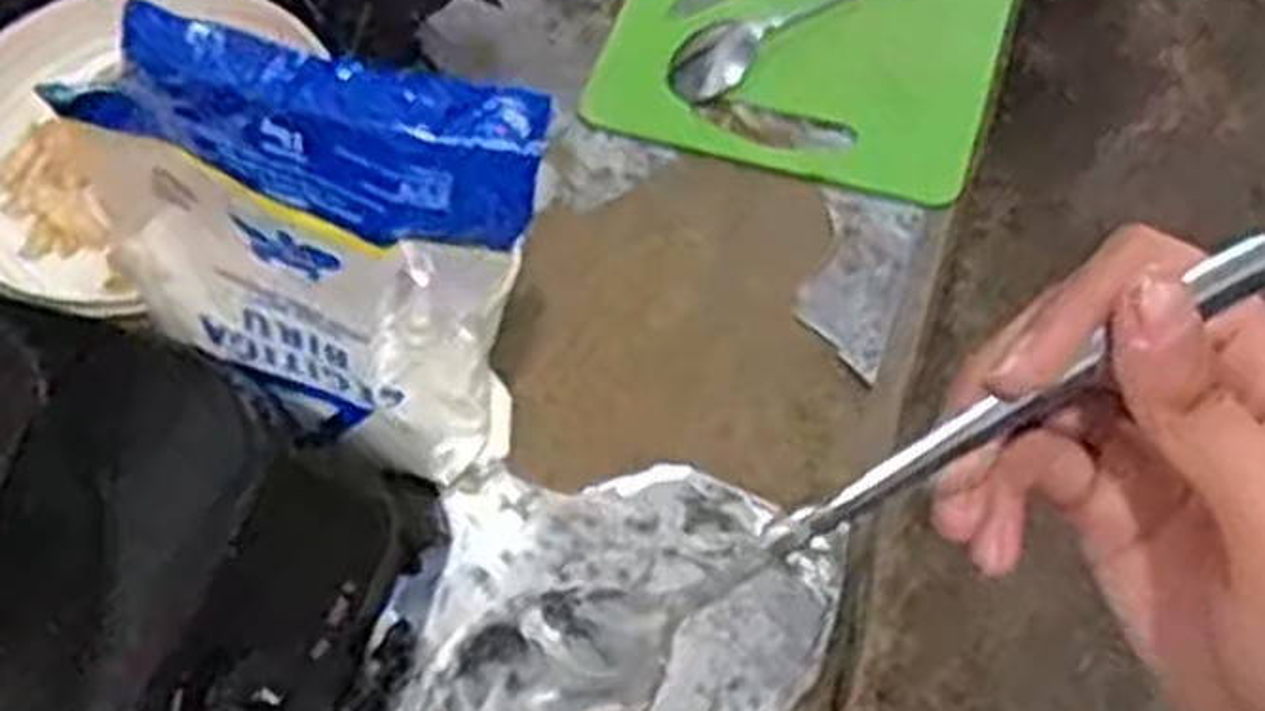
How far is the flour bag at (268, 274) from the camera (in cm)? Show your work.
Edge pixels: (45, 94), (532, 209)
Real size ≈ 19.3 cm
Size in the image = sqrt((532 - 45)^2 + (209 - 94)^2) = 500 px
Focal length ≈ 1520 px
Distance = focal length * real size / size in the image = 1520 * 19.3 / 500 = 58.7 cm
